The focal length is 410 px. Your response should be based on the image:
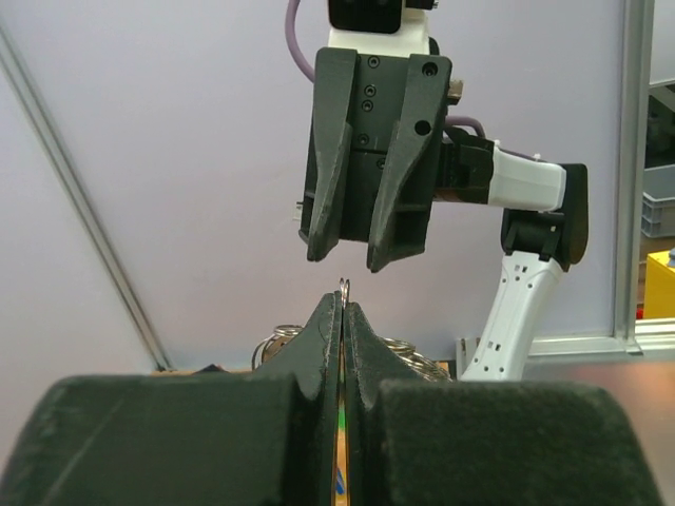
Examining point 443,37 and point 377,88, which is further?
point 443,37

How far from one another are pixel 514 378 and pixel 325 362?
46.6 centimetres

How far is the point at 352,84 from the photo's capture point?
0.682 feet

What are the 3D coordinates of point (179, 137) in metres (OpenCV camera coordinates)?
(-0.310, -0.225, 0.773)

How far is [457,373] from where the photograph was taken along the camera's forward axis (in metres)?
0.76

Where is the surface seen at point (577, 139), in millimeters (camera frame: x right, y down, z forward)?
(360, -181, 630)

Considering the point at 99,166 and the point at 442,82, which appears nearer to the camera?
the point at 442,82

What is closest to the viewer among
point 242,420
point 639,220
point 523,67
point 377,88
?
point 242,420

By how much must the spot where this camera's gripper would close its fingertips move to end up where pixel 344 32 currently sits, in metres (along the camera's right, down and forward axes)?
(0.001, -0.144, 0.079)

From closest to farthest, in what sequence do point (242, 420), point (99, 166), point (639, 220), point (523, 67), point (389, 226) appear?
point (242, 420) < point (389, 226) < point (523, 67) < point (639, 220) < point (99, 166)

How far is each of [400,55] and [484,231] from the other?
0.55 meters

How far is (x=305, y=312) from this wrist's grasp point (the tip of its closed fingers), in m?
0.75

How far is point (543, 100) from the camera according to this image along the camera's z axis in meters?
0.62

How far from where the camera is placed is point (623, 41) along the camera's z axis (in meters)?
0.56

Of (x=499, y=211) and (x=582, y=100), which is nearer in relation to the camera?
(x=582, y=100)

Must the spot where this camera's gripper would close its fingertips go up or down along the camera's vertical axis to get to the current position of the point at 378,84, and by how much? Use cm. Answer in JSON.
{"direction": "up", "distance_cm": 10.9}

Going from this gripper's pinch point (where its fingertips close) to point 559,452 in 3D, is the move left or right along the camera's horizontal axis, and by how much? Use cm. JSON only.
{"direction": "right", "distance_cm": 1.7}

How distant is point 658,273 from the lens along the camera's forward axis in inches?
42.74

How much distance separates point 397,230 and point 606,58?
0.56 metres

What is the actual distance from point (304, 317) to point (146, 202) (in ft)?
1.34

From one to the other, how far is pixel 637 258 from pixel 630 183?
0.428ft

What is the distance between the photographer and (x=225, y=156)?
0.77 metres

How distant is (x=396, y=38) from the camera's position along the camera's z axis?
8.91 inches

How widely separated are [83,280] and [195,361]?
317 millimetres

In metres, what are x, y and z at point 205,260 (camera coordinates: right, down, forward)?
(-0.298, 0.009, 0.884)

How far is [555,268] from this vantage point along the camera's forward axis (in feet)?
1.64

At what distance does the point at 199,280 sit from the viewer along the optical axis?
35.85 inches
